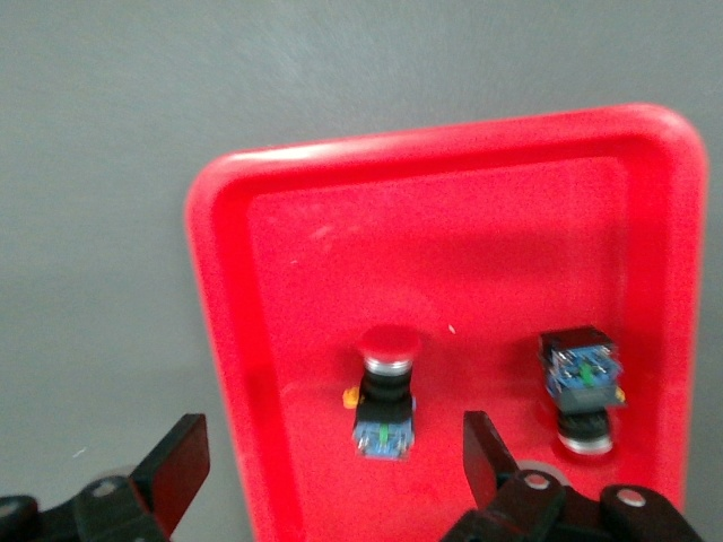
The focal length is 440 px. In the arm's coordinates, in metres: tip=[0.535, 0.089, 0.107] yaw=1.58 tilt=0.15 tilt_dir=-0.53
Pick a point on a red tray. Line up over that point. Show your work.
Red tray: at (486, 236)
Where the gripper would land: (361, 341)
Gap right in the picture ≈ 0.073 m
Gap up in the picture ≈ 0.061 m
Picture right, in the arm's axes = (cos(yaw), sin(yaw)) = (cos(1.58), sin(1.58)) = (-0.009, 1.000)
Picture up, in the arm's axes = (-sin(yaw), cos(yaw)) = (-1.000, -0.009)
Move = gap right × picture right + gap up × picture up = 0.073 × (-0.009, 1.000) + 0.061 × (-1.000, -0.009) = (-0.062, 0.072) m
Target = tip + move = (0.535, 0.089) + (-0.062, 0.072) = (0.473, 0.161) m
Length of the move = √((-0.062)² + 0.072²) = 0.095 m
Lined up to begin with (within 0.02 m)? 0.095 ≥ 0.02, so no
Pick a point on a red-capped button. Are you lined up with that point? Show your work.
Red-capped button: at (385, 343)
Where the gripper would land: (361, 341)
Gap right in the picture ≈ 0.014 m
Gap up in the picture ≈ 0.001 m
Picture right, in the arm's axes = (cos(yaw), sin(yaw)) = (cos(1.58), sin(1.58)) = (-0.009, 1.000)
Picture up, in the arm's axes = (-sin(yaw), cos(yaw)) = (-1.000, -0.009)
Move = gap right × picture right + gap up × picture up = 0.014 × (-0.009, 1.000) + 0.001 × (-1.000, -0.009) = (-0.001, 0.014) m
Target = tip + move = (0.535, 0.089) + (-0.001, 0.014) = (0.534, 0.103) m
Length of the move = √((-0.001)² + 0.014²) = 0.014 m
Lined up (within 0.02 m)? 0.014 < 0.02, so yes
